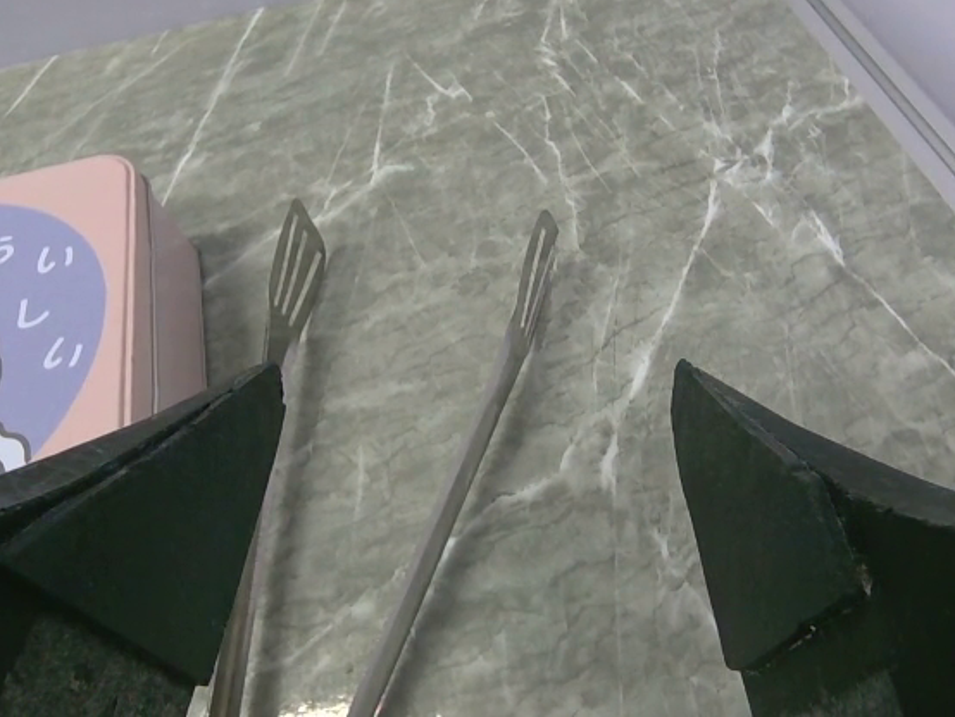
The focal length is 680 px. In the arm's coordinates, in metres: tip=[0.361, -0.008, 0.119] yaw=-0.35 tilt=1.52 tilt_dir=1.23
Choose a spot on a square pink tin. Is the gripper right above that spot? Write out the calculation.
Square pink tin: pixel (66, 290)
Going straight down, the gripper lands at: (530, 542)
Error right in the image ≈ -0.168 m
Error up in the image ≈ 0.080 m
Image right, in the arm's axes = (cos(yaw), sin(yaw)) = (cos(-0.35), sin(-0.35)) = (0.939, -0.343)
Image up, in the arm's axes = (-sin(yaw), cos(yaw)) = (0.343, 0.939)
Move = error right * image right + error up * image up = -0.168 * (0.939, -0.343) + 0.080 * (0.343, 0.939) = (-0.130, 0.133) m
New position = tip + move = (0.361, -0.008) + (-0.130, 0.133) = (0.231, 0.125) m
Length of the move = sqrt((-0.130)^2 + 0.133^2) = 0.186 m
Lined up (within 0.02 m)? 0.186 >= 0.02, so no
